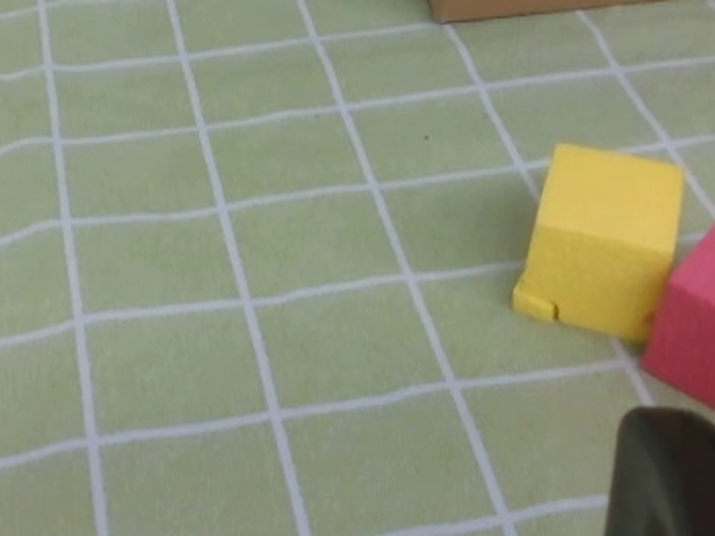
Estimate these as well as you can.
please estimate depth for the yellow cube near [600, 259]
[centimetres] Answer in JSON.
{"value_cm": 34.4}
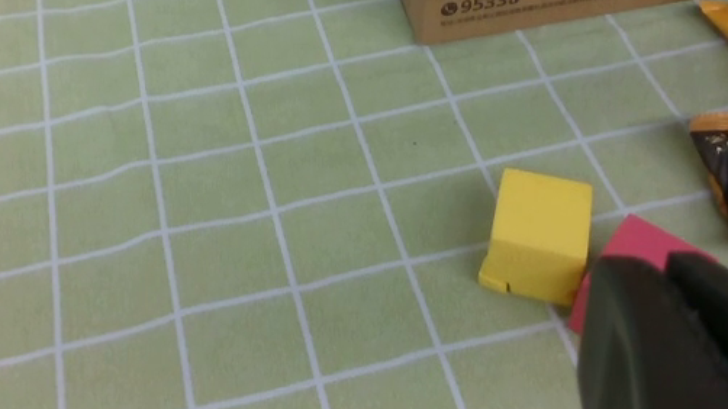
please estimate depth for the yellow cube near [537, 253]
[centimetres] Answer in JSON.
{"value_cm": 34.7}
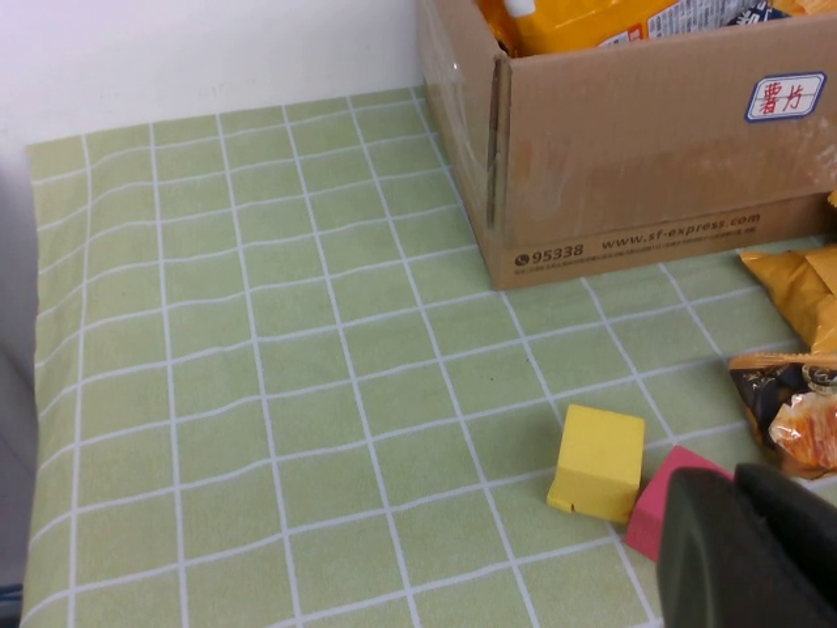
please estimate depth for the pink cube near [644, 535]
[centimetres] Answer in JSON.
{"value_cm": 36.1}
